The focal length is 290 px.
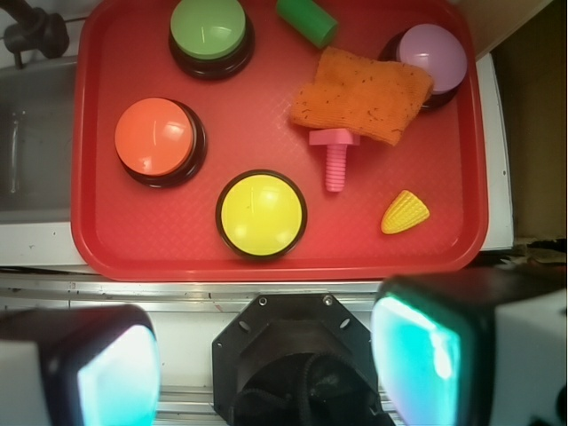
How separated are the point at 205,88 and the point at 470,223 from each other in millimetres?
297

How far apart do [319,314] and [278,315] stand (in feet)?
0.12

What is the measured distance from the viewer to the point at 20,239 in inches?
11.54

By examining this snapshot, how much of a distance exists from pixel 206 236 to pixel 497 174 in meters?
0.31

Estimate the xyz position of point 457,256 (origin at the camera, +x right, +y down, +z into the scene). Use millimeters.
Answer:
(181, 38, 273)

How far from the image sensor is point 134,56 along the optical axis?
0.962ft

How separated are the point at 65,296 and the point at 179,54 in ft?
0.88

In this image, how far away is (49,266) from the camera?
29.1 cm

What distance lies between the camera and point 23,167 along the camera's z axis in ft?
0.97

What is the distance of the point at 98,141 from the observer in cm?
29.2

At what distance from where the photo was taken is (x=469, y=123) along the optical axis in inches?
11.01

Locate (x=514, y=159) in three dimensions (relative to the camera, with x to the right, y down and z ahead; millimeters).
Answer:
(257, -61, 288)

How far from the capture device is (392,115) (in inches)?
9.10

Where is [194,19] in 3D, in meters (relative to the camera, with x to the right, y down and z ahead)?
(-0.070, -0.183, 0.262)

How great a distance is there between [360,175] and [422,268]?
0.351 feet

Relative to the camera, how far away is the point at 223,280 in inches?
10.83

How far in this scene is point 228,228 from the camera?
0.26 m

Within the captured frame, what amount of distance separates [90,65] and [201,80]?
0.383 ft
